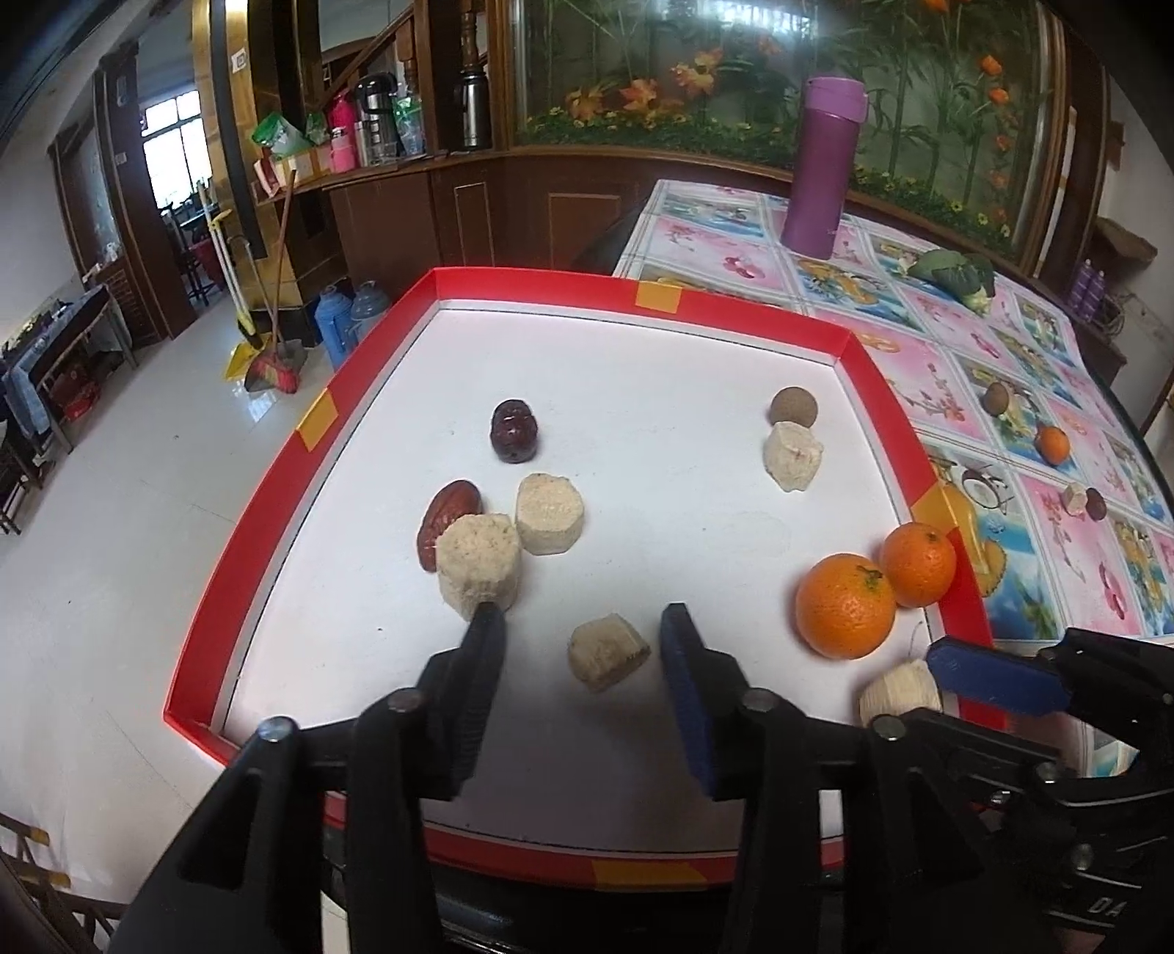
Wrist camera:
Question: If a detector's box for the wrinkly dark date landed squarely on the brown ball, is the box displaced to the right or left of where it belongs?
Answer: Right.

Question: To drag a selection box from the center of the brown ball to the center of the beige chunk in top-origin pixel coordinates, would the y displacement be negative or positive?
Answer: Positive.

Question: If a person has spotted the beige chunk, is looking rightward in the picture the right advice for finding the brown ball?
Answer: Yes.

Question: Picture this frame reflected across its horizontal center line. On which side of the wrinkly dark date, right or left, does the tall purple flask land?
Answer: Right.

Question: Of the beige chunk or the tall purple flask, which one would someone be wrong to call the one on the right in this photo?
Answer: The beige chunk.

